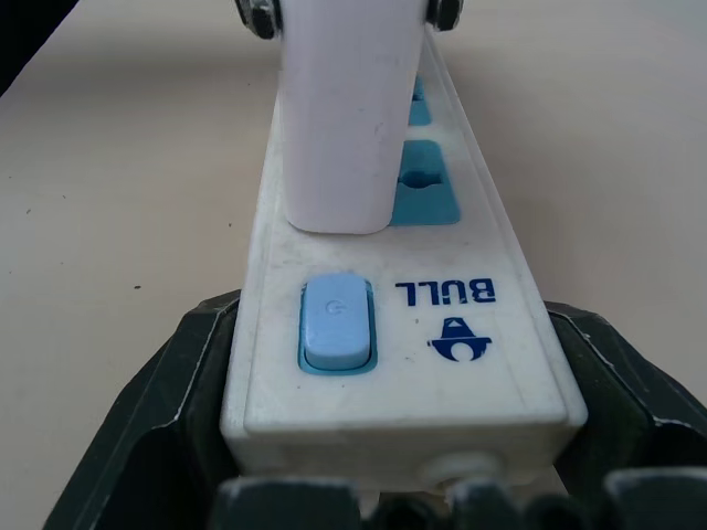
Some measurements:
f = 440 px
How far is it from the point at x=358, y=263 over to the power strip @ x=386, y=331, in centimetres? 1.5 centimetres.
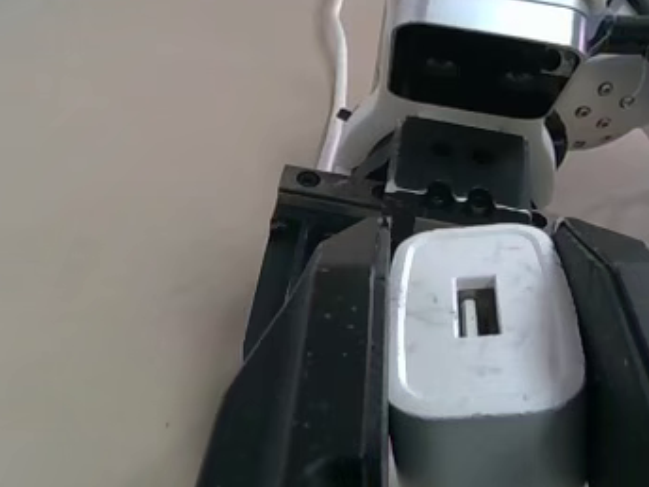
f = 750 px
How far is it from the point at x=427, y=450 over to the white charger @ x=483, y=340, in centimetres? 1.3 centimetres.
